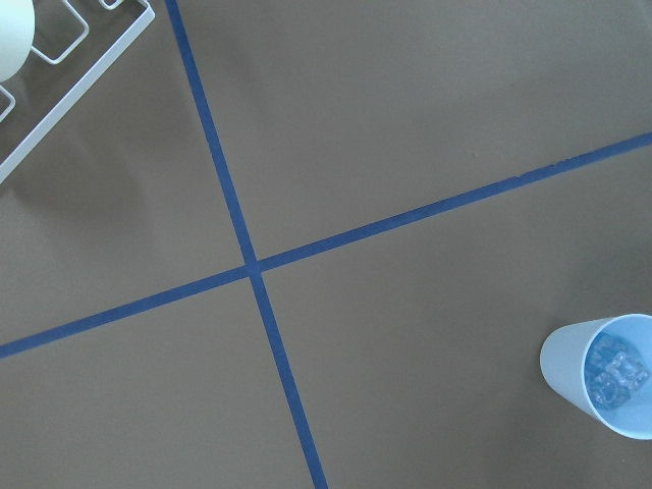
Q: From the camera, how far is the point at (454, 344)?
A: 0.380 m.
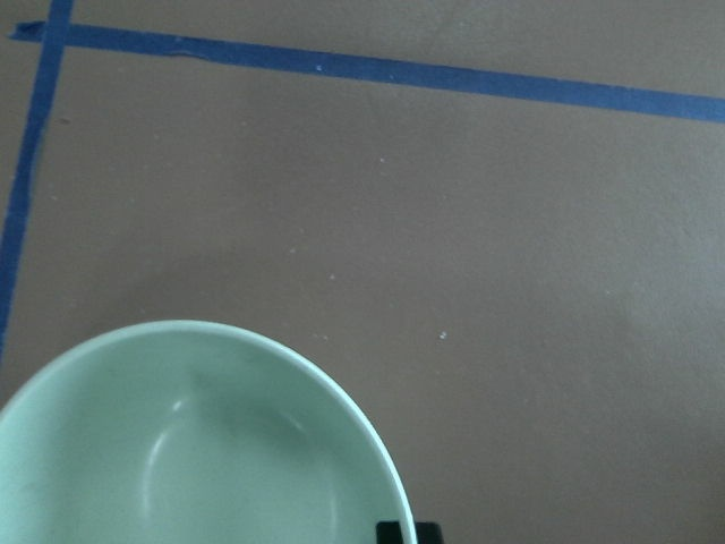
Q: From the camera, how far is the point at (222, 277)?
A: 0.209 m.
